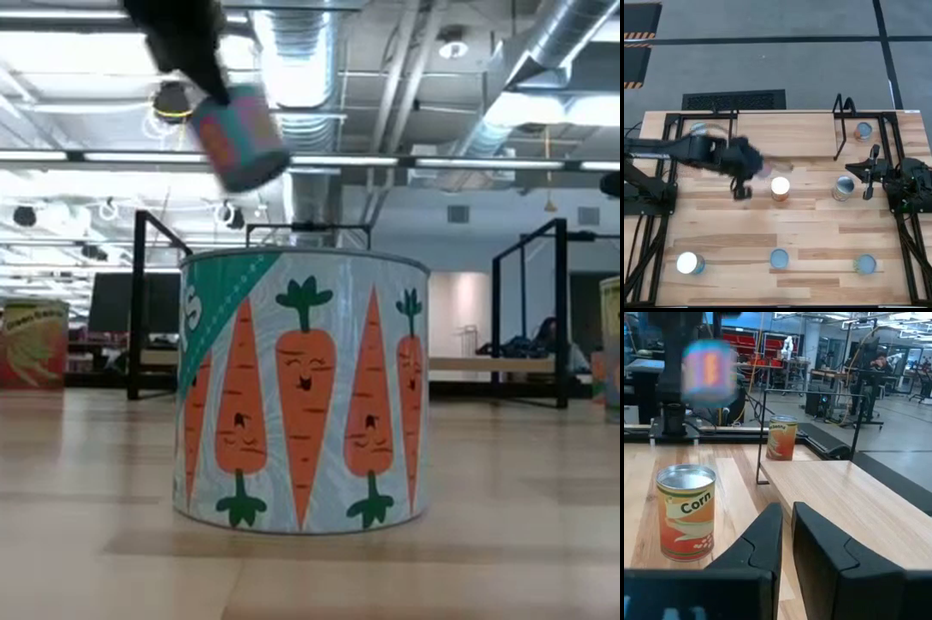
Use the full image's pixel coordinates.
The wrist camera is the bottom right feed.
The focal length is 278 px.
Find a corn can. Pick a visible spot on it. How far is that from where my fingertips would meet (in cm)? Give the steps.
Where the fingertips would meet: pixel (787, 515), depth ≈ 10.9 cm
Corn can: pixel (686, 511), depth ≈ 30.4 cm
Forward = object depth - fingertip depth = 30.4 - 10.9 = 19.5 cm
Right of the fingertips ≈ -9.1 cm
Down from the fingertips ≈ 3.0 cm
Straight-line distance = √(forward² + right² + down²) = √(19.5² + (-9.1)² + 3.0²) = 21.7 cm
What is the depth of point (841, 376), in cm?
456.0
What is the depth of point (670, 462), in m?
0.605
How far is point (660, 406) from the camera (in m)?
0.716
